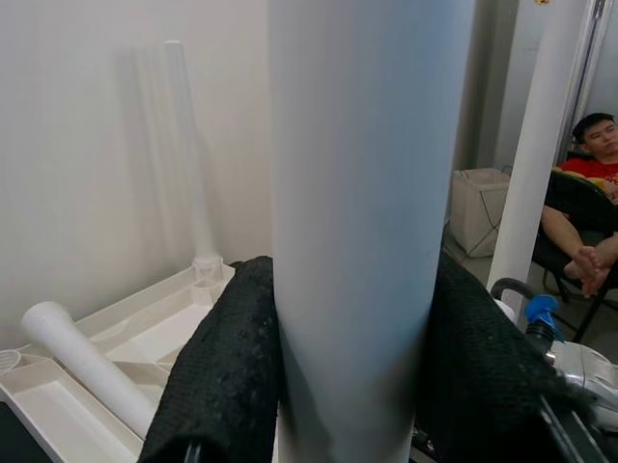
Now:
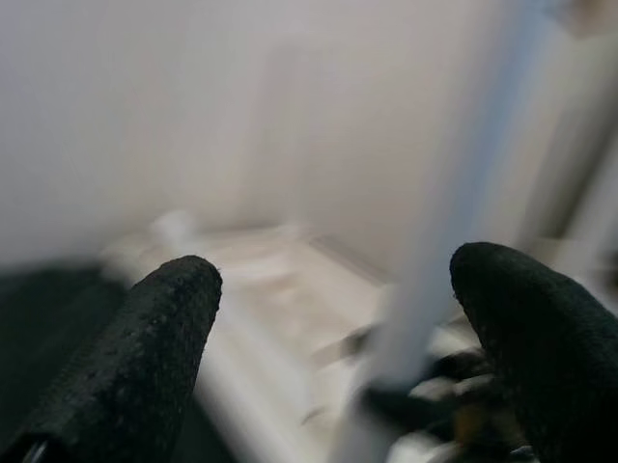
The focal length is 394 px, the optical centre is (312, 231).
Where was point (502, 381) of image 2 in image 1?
on the gripper
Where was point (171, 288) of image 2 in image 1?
on the gripper
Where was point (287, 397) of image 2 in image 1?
out of view
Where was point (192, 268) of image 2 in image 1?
on the gripper
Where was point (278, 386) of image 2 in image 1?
out of view
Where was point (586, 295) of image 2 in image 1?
on the gripper
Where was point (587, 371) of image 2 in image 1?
on the gripper
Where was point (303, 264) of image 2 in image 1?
hidden
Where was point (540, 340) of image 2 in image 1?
on the gripper
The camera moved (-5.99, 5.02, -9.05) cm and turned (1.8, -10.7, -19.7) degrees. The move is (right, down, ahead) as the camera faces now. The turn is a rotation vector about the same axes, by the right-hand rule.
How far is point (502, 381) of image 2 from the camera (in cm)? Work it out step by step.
Same point in image 1: it moves with the camera, so can't triangulate
Estimated depth ≈ 7.6 cm
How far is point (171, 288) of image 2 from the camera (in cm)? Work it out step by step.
Same point in image 1: it moves with the camera, so can't triangulate
Estimated depth ≈ 7.7 cm
